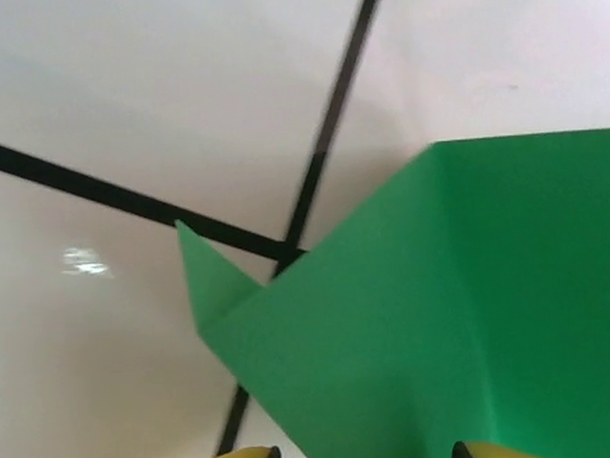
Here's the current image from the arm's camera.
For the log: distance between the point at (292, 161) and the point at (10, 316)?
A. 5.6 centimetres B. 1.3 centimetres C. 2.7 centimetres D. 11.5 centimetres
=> A
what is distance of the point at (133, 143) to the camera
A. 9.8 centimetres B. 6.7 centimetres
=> A
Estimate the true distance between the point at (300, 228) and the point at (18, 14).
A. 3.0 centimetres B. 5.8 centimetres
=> B
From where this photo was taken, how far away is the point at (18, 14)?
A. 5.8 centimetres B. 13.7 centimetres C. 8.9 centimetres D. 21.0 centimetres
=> C
